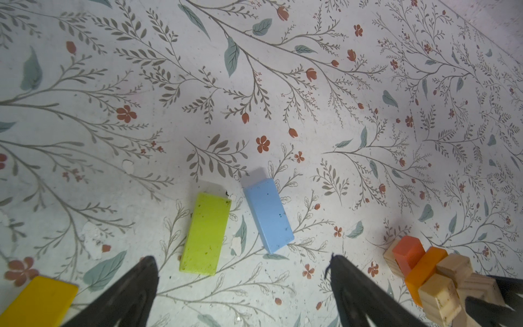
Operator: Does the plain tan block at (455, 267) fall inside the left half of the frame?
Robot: No.
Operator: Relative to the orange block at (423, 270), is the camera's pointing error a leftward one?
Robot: Yes.
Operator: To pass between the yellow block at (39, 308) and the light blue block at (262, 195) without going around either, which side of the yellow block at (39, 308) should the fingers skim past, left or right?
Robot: Right.
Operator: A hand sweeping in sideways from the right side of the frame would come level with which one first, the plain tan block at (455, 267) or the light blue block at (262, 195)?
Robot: The plain tan block.
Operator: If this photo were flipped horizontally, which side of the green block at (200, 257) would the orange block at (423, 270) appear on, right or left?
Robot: Left.
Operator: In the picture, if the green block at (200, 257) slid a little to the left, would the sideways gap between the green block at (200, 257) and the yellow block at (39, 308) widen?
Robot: No.
